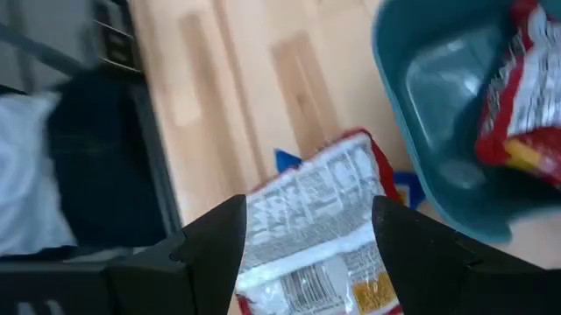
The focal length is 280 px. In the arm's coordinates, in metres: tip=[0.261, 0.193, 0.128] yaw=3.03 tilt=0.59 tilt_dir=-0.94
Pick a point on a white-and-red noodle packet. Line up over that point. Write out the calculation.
White-and-red noodle packet: pixel (312, 218)
Spot straight below the gripper: (347, 195)
Error right in the image ≈ -0.023 m
Error up in the image ≈ -0.016 m
Image right, in the arm's axes = (cos(yaw), sin(yaw)) = (cos(3.03), sin(3.03)) = (-0.994, 0.111)
Image up, in the arm's axes = (-sin(yaw), cos(yaw)) = (-0.111, -0.994)
Move = error right * image right + error up * image up = -0.023 * (-0.994, 0.111) + (-0.016) * (-0.111, -0.994) = (0.025, 0.013) m
New position = tip + move = (0.261, 0.193) + (0.025, 0.013) = (0.286, 0.206) m
Distance to move = sqrt(0.025^2 + 0.013^2) = 0.028 m
Already lined up (within 0.02 m)? 0.028 >= 0.02, so no
